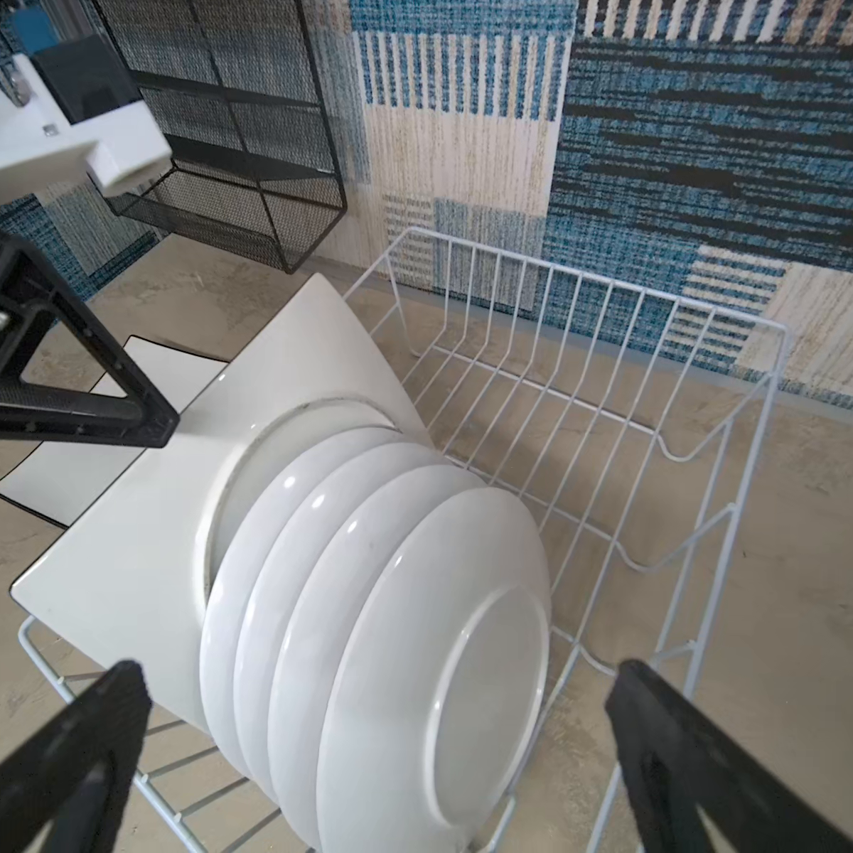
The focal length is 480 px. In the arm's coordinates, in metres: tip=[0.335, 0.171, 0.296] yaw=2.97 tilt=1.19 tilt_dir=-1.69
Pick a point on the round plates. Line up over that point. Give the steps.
Round plates: at (407, 628)
Going straight down, the gripper lands at: (421, 790)
Offset right in the image ~ 0.000 m
Offset up in the image ~ 0.049 m
Image right, in the arm's axes = (cos(yaw), sin(yaw)) = (cos(2.97), sin(2.97)) = (-0.985, 0.171)
Image up, in the arm's axes = (-sin(yaw), cos(yaw)) = (-0.171, -0.985)
Move = offset right * image right + offset up * image up = 0.000 * (-0.985, 0.171) + 0.049 * (-0.171, -0.985) = (-0.008, -0.048) m
Target = tip + move = (0.335, 0.171) + (-0.008, -0.048) = (0.327, 0.123) m
Length of the move = sqrt((-0.008)**2 + (-0.048)**2) = 0.049 m
Lined up to begin with (within 0.02 m)? 0.049 >= 0.02, so no
